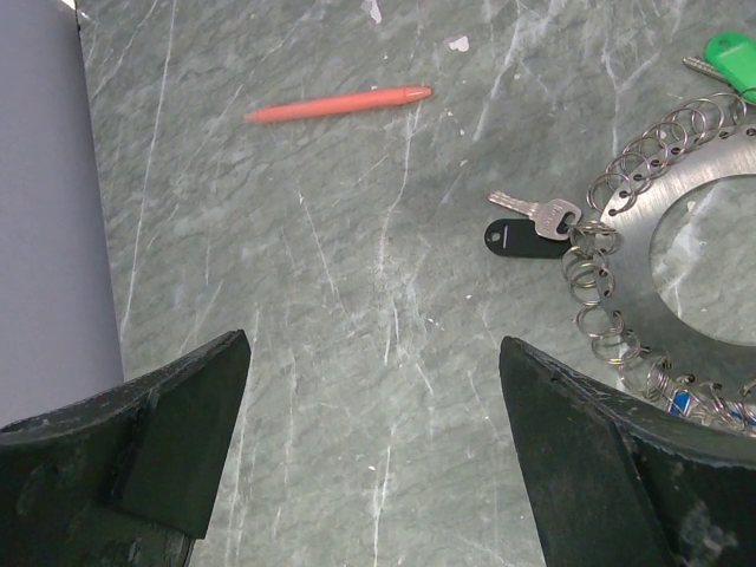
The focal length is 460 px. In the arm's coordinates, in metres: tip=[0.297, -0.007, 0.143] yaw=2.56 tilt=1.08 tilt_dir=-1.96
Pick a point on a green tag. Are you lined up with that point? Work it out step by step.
Green tag: pixel (730, 52)
Spot straight below the gripper: (460, 356)
Error right in the image ≈ 0.149 m
Error up in the image ≈ 0.156 m
Image right, in the arm's axes = (cos(yaw), sin(yaw)) = (cos(2.56), sin(2.56)) = (-0.836, 0.549)
Image up, in the arm's axes = (-sin(yaw), cos(yaw)) = (-0.549, -0.836)
Move = error right * image right + error up * image up = 0.149 * (-0.836, 0.549) + 0.156 * (-0.549, -0.836) = (-0.210, -0.049) m
New position = tip + move = (0.297, -0.007) + (-0.210, -0.049) = (0.087, -0.056) m
Distance to move = sqrt((-0.210)^2 + (-0.049)^2) = 0.216 m
Lined up (within 0.02 m)? 0.216 >= 0.02, so no
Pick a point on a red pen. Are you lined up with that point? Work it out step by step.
Red pen: pixel (399, 95)
Spot straight below the gripper: (460, 356)
Error right in the image ≈ -0.033 m
Error up in the image ≈ 0.170 m
Image right, in the arm's axes = (cos(yaw), sin(yaw)) = (cos(2.56), sin(2.56)) = (-0.836, 0.549)
Image up, in the arm's axes = (-sin(yaw), cos(yaw)) = (-0.549, -0.836)
Move = error right * image right + error up * image up = -0.033 * (-0.836, 0.549) + 0.170 * (-0.549, -0.836) = (-0.066, -0.160) m
New position = tip + move = (0.297, -0.007) + (-0.066, -0.160) = (0.231, -0.167) m
Distance to move = sqrt((-0.066)^2 + (-0.160)^2) = 0.173 m
Lined up (within 0.02 m)? 0.173 >= 0.02, so no
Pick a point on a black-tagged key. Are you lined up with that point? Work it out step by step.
Black-tagged key: pixel (510, 236)
Spot straight below the gripper: (460, 356)
Error right in the image ≈ 0.032 m
Error up in the image ≈ 0.069 m
Image right, in the arm's axes = (cos(yaw), sin(yaw)) = (cos(2.56), sin(2.56)) = (-0.836, 0.549)
Image up, in the arm's axes = (-sin(yaw), cos(yaw)) = (-0.549, -0.836)
Move = error right * image right + error up * image up = 0.032 * (-0.836, 0.549) + 0.069 * (-0.549, -0.836) = (-0.065, -0.040) m
New position = tip + move = (0.297, -0.007) + (-0.065, -0.040) = (0.232, -0.047) m
Distance to move = sqrt((-0.065)^2 + (-0.040)^2) = 0.076 m
Lined up (within 0.02 m)? 0.076 >= 0.02, so no
